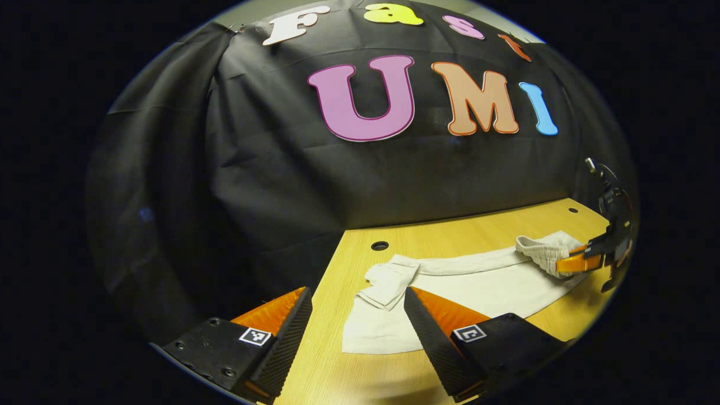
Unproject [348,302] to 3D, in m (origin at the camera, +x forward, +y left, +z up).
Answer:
(0.313, 0.021, -0.217)

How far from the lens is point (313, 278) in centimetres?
71.7

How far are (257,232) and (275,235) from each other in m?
0.071

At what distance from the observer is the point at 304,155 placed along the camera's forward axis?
0.553 meters

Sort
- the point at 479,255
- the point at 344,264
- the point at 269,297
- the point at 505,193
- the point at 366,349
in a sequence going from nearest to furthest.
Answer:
1. the point at 366,349
2. the point at 479,255
3. the point at 344,264
4. the point at 505,193
5. the point at 269,297

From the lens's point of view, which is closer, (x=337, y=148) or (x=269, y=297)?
(x=337, y=148)

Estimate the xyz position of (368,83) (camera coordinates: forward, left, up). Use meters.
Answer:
(0.456, -0.027, 0.405)

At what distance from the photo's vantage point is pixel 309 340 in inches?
8.42

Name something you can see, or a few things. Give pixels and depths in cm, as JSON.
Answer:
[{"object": "rumpled cuffs", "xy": [388, 282], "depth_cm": 34.4}]

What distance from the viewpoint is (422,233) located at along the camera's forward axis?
553 millimetres

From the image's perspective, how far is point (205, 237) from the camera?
0.454 m

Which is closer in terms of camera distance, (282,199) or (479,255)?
(479,255)

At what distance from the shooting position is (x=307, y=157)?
0.557 metres

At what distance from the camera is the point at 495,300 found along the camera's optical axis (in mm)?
212

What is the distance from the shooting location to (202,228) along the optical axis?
44.4cm

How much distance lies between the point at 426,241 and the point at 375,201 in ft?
0.722

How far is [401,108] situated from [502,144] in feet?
1.254

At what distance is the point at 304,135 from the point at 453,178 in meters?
0.495
